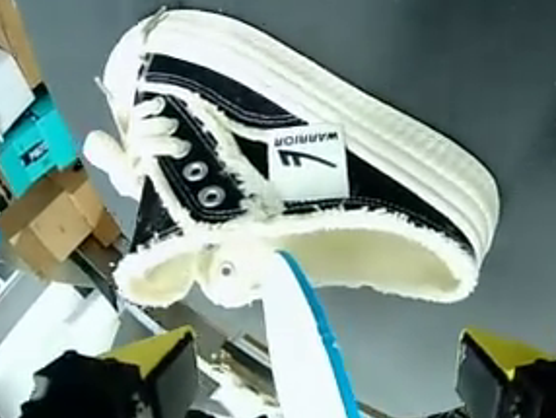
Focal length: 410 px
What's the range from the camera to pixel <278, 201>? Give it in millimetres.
Approximately 168 millimetres.

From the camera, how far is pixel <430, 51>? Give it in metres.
Approximately 0.153 metres.

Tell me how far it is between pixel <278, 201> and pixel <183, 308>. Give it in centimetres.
Approximately 198.9 centimetres.

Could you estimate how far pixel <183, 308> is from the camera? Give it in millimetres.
Approximately 2026 millimetres.

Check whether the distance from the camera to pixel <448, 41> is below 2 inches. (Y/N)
N.

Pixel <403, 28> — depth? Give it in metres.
Approximately 0.154 metres.

